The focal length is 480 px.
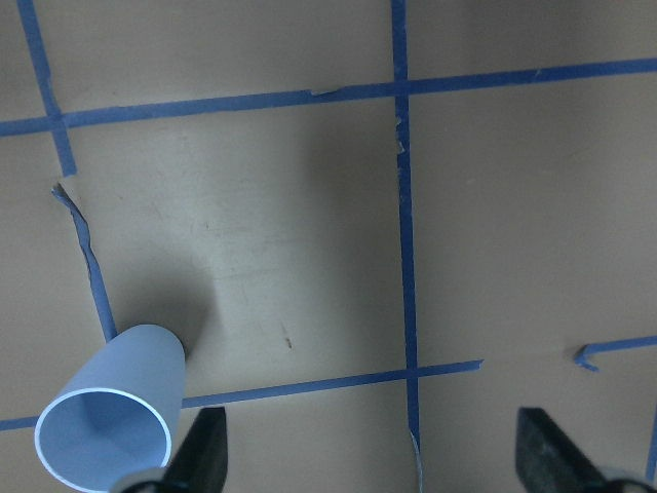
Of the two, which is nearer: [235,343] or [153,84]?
[153,84]

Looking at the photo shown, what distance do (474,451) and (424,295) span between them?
6.87 inches

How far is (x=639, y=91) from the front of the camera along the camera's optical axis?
1.171 feet

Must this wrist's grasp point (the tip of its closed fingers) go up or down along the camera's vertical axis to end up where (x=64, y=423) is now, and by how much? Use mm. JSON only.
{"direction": "down", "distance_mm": 56}

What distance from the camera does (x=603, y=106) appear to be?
35.8cm

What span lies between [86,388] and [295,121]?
8.58 inches

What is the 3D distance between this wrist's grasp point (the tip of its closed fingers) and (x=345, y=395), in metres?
0.268

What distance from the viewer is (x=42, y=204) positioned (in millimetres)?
344

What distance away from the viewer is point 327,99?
0.339 m

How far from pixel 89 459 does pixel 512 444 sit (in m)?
0.364

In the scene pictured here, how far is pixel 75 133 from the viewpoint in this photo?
330 millimetres

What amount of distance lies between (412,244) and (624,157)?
179 mm

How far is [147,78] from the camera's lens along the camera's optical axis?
324mm

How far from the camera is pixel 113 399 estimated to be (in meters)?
0.356

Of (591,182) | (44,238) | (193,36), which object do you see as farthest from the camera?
(591,182)

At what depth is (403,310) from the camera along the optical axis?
1.304 ft

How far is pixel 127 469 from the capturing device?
312 millimetres

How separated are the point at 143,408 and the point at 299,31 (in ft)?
0.971

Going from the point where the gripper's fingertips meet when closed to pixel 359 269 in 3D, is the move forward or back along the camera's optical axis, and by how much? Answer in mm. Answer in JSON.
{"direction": "forward", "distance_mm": 222}

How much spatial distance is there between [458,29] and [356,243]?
17.0 centimetres

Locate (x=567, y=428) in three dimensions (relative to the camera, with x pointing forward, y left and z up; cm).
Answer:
(45.3, -22.5, -17.2)

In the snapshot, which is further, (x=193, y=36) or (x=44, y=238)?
(x=44, y=238)

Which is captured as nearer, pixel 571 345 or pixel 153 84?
pixel 153 84

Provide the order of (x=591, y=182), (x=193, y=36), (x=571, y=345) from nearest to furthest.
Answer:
1. (x=193, y=36)
2. (x=591, y=182)
3. (x=571, y=345)

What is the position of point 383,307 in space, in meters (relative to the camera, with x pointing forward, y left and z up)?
(0.395, -0.043, -0.049)

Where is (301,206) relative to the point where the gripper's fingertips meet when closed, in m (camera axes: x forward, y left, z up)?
(0.201, 0.035, 0.089)

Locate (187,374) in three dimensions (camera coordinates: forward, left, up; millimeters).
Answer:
(398, 120, -105)
